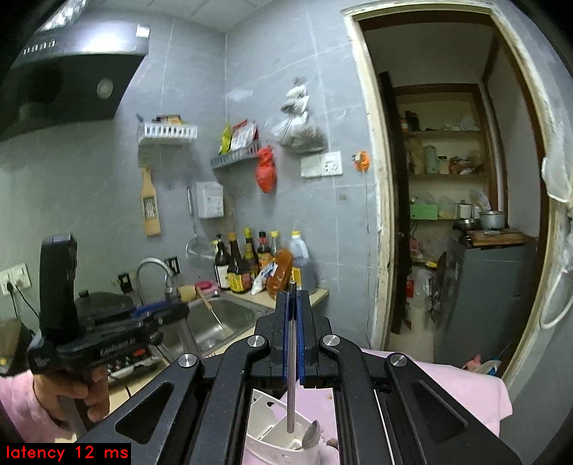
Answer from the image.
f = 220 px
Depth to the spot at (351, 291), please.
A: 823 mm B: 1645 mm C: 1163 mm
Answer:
A
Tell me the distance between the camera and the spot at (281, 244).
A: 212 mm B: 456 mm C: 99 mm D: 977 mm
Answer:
D
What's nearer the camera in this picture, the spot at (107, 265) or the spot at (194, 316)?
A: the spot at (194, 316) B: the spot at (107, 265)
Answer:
B
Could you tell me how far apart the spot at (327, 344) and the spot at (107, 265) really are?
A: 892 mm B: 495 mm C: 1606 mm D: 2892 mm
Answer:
A
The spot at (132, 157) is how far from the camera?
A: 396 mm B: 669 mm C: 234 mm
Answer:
B
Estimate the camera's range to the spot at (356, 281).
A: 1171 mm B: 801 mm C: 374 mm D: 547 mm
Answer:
B
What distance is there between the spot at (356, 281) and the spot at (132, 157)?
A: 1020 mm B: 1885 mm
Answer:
A
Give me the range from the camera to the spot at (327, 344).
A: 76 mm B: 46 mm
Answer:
A
